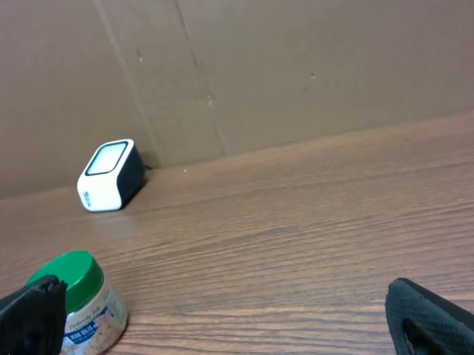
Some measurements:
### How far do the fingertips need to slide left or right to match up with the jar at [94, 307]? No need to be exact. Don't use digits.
Left: thirteen centimetres

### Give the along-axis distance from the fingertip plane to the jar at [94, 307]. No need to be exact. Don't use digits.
Fourteen centimetres

